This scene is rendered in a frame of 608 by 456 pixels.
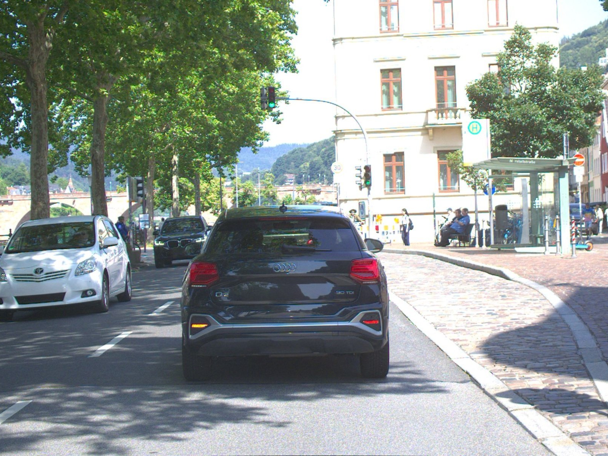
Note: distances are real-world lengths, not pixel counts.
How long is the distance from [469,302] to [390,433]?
10185 millimetres

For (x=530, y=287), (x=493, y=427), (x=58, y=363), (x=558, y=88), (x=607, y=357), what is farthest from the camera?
(x=558, y=88)

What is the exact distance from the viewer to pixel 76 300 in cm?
2046

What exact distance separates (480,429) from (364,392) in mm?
2016

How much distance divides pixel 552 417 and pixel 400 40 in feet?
186

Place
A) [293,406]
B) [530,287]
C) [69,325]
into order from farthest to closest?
[530,287], [69,325], [293,406]

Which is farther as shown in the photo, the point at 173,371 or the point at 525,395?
the point at 173,371

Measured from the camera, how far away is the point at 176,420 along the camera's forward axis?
9.22 m

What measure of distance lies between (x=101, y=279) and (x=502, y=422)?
12.4 m

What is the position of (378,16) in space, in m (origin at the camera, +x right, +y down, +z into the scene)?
(3.72, -10.50, 64.85)

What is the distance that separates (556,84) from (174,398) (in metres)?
30.1

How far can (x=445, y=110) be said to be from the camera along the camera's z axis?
210 feet

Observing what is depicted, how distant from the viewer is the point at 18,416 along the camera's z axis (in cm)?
969

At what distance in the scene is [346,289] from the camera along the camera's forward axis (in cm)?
1037

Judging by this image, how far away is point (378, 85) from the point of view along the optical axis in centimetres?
6489

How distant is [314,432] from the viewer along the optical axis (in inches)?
345

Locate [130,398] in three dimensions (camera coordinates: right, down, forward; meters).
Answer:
(-1.39, 1.36, 10.45)

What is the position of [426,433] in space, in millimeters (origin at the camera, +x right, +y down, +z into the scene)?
(811, 1347, 8593)

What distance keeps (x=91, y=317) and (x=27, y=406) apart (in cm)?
982

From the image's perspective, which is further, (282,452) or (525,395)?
(525,395)

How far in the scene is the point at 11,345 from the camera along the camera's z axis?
52.3 feet

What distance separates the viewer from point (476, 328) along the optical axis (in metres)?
15.0

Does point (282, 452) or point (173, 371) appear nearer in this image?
point (282, 452)
